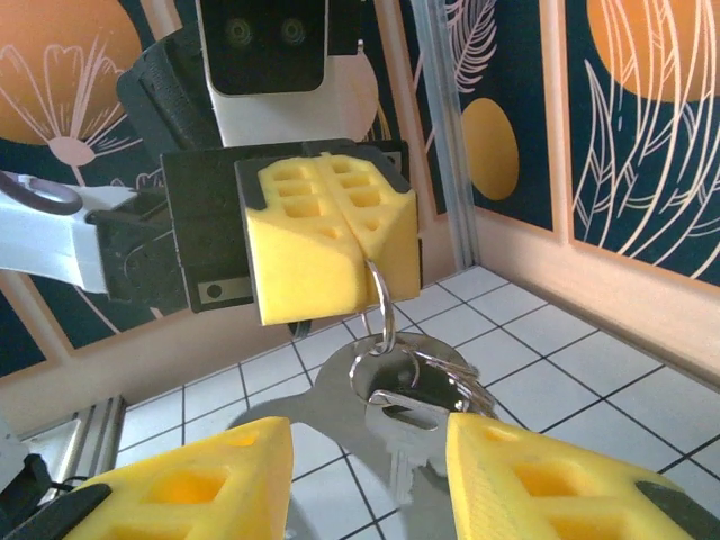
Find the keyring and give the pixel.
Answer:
[385,306]

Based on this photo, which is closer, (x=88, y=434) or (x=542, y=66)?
(x=542, y=66)

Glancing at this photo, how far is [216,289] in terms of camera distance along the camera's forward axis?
0.187 m

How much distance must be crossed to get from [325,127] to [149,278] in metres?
0.144

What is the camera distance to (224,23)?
5.79 inches

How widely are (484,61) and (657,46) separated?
292 millimetres

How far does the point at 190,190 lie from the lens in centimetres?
16.5

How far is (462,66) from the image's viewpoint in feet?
2.481

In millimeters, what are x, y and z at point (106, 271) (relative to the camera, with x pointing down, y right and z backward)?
(-2, -150, -261)

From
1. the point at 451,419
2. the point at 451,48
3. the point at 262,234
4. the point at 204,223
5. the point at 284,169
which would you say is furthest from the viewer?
the point at 451,48

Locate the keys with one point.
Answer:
[422, 396]

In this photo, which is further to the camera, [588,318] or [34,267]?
[588,318]

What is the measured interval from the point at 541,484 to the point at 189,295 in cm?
15.5

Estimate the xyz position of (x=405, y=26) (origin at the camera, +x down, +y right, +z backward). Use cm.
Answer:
(-42.6, 7.9, -75.8)

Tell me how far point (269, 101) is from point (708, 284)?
1.745 feet

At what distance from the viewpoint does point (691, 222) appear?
1.575 ft

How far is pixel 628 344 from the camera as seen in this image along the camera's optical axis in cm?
60.6

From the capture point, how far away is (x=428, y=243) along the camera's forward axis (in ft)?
3.004

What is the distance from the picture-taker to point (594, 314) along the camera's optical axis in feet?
2.197
